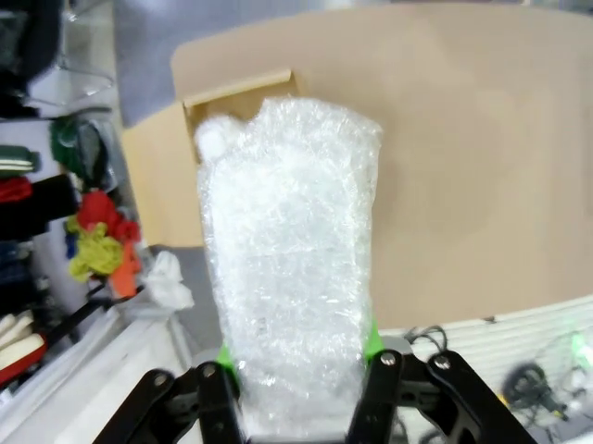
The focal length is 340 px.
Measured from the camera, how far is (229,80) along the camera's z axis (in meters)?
0.554

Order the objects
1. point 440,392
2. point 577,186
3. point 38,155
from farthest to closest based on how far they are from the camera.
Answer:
point 38,155, point 577,186, point 440,392

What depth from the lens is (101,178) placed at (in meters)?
1.491

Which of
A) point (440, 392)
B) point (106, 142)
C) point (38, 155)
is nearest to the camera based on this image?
point (440, 392)

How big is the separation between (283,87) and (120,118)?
1394 mm

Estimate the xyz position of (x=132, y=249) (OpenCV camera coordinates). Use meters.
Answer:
(-0.845, 0.110, 1.564)

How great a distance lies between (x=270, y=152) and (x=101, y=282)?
1.932 meters

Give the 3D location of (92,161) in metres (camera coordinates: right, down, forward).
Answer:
(-1.028, -0.328, 1.429)

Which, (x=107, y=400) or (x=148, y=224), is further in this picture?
(x=107, y=400)

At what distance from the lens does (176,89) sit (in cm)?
57.1

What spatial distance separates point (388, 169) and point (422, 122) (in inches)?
3.96

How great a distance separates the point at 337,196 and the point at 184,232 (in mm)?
507

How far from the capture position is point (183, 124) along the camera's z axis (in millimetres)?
498

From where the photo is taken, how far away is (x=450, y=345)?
2.508ft

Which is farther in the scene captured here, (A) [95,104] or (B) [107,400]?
(A) [95,104]

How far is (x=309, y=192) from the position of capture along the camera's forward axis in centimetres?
10.4

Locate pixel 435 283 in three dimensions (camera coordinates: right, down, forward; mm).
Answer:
(255, 105, 590)

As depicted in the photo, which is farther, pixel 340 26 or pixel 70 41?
pixel 70 41

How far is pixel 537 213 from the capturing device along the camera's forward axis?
1.702ft

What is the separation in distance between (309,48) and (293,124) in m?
0.493

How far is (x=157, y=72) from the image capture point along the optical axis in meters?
1.442

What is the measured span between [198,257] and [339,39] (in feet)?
4.520

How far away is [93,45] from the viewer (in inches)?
57.20
